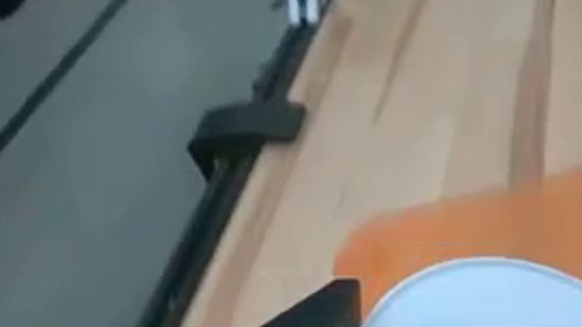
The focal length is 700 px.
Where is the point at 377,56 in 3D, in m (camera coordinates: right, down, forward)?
(0.050, -0.060, 0.390)

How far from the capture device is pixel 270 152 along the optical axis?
0.357m

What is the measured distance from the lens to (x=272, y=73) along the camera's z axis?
409mm

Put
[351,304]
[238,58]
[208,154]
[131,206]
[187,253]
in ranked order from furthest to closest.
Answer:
[238,58]
[131,206]
[208,154]
[187,253]
[351,304]

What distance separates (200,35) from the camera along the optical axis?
2.208 metres

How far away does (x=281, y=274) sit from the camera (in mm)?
295

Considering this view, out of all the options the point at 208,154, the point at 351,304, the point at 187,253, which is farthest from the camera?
the point at 208,154

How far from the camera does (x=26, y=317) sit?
5.128 ft

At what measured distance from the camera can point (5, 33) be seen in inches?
104.88

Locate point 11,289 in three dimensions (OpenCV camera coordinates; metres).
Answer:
(-0.589, 0.277, 1.644)

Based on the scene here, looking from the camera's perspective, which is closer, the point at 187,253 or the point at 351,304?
the point at 351,304

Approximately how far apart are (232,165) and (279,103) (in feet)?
0.138

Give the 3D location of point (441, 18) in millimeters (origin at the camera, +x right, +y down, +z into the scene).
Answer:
(88, -85, 396)

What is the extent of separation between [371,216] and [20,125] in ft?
6.651

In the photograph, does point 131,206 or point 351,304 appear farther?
point 131,206

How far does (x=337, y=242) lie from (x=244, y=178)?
71mm

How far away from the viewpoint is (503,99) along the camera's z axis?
327 millimetres

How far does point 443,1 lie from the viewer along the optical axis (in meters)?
0.408

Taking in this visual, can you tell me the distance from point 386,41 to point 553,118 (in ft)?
0.406

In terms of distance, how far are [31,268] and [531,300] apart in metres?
1.707

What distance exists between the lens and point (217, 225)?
1.087 ft

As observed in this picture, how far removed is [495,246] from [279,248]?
131 mm
